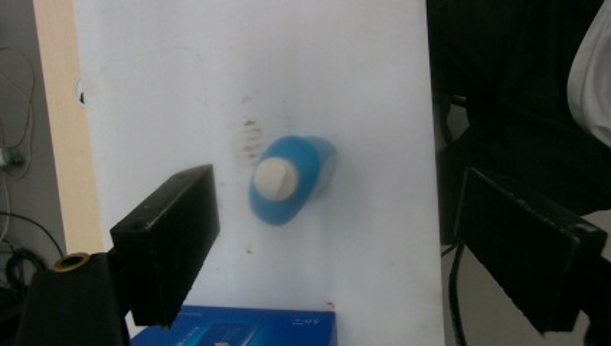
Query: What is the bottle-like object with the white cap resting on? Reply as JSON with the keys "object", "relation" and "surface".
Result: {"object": "bottle-like object with white cap", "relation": "on", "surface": "white tabletop"}
Query: Which of the point at <507, 315> or the point at <378, 153> is the shorter distance from the camera? Answer in a sentence.
Result: The point at <378, 153> is the nearer one.
Query: Give the depth of the point at <270, 166> relative to the camera. Roughly is fine. Tell me briefly.
Result: Approximately 0.23 metres.
Query: how far away is the bottle at <291, 179> from the camera in this shot
Roughly is fine. Tell me briefly.
Result: About 0.23 metres.
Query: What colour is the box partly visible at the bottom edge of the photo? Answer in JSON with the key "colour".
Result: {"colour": "blue"}
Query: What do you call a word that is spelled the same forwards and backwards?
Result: It is called a palindrome.
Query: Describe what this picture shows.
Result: A view from above of a blue bottle-like object with a white cap on a white surface between two black gripper fingers, with part of a blue box at the bottom edge.
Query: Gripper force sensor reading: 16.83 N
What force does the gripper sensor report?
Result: The gripper force sensor reports 16.83 N.
Query: Is the point at <489, 332> further away from the camera than the point at <248, 110>?
Result: Yep
